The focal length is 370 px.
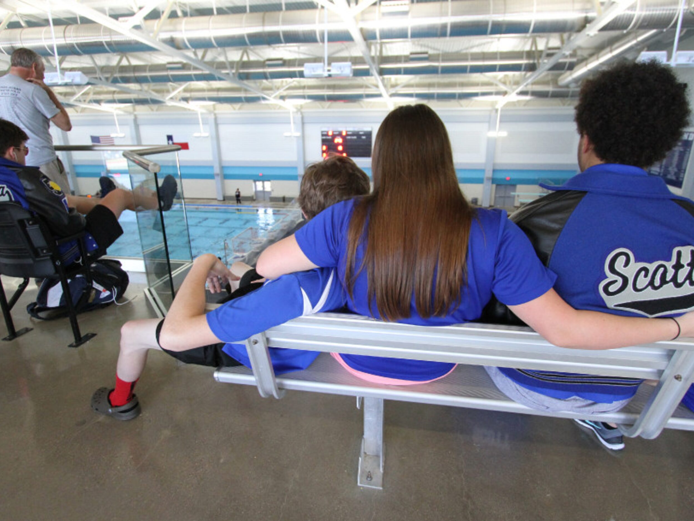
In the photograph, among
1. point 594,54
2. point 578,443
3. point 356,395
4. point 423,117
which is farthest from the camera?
point 594,54

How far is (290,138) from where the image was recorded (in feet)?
52.0

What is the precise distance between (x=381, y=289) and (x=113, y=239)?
247 centimetres

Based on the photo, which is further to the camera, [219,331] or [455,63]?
[455,63]

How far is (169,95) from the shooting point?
12.6m

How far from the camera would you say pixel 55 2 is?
5540mm

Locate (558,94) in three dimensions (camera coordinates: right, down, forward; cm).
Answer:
(670, -526, 1191)

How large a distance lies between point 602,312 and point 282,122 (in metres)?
16.4

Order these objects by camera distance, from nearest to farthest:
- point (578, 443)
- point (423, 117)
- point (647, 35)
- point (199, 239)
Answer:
point (423, 117)
point (578, 443)
point (647, 35)
point (199, 239)

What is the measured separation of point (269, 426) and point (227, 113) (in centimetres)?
1675

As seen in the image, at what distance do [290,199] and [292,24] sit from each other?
34.1 feet

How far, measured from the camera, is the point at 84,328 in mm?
2393

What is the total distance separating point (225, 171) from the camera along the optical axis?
1683cm

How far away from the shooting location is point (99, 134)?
1737 cm

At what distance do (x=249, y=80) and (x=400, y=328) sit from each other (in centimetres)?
1126

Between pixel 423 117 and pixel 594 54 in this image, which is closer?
pixel 423 117

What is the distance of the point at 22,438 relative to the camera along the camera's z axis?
4.99 feet

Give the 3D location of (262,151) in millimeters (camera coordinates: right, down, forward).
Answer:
(-3665, -4738, 16196)

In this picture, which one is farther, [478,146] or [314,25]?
[478,146]

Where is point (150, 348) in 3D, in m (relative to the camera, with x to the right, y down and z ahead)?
(-0.80, 0.36, 1.52)

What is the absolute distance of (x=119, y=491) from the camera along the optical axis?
1303mm

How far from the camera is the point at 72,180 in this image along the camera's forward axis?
625 inches

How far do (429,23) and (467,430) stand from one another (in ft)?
20.2
